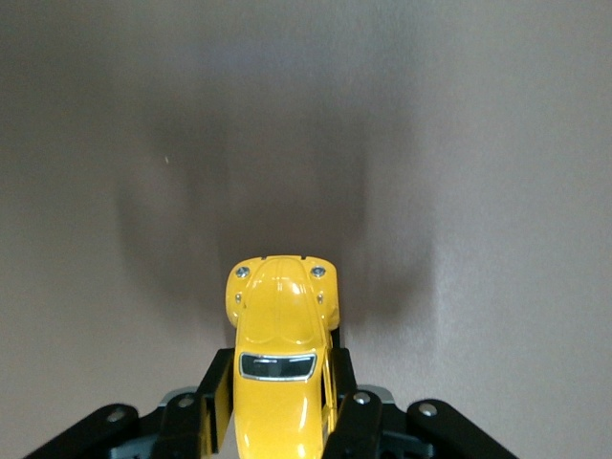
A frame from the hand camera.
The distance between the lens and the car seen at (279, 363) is 136mm.
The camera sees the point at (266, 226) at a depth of 163mm.
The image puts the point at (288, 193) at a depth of 160mm.
